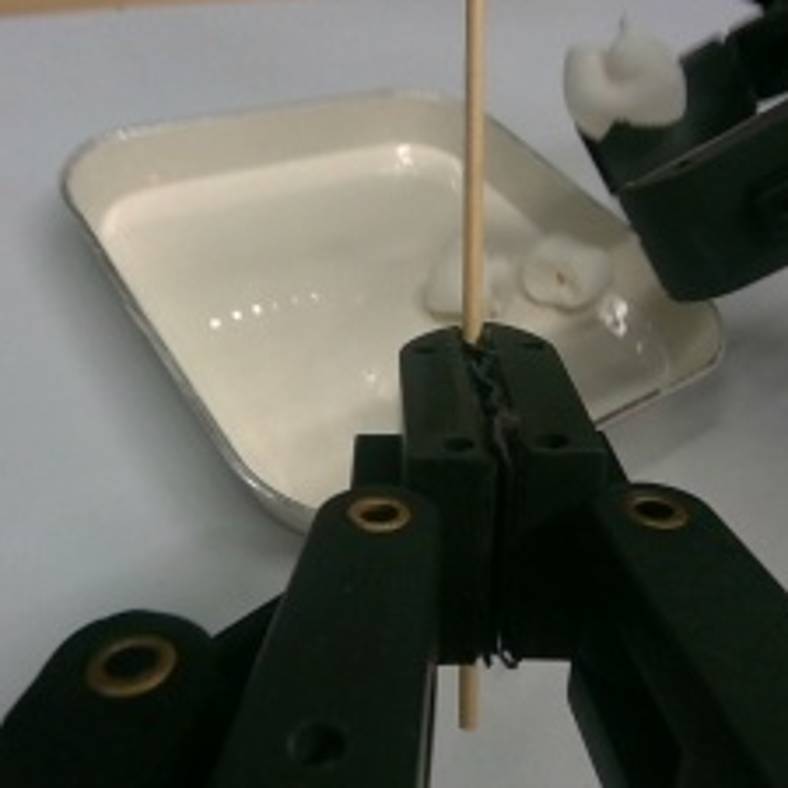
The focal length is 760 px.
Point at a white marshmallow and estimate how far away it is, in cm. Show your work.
Location: (625, 78)
Edge pixels: (569, 110), (675, 57)
Apparent size = √((675 − 569)² + (110 − 57)²) = 119 px
Physical size ≈ 2.7 cm
Depth = focal length × physical size / apparent size = 760 × 2.7 / 119 = 17.2 cm
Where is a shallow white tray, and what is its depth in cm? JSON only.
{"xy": [271, 218], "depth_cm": 23.7}
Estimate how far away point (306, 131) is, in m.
0.259
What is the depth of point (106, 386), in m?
0.183
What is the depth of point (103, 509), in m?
0.161
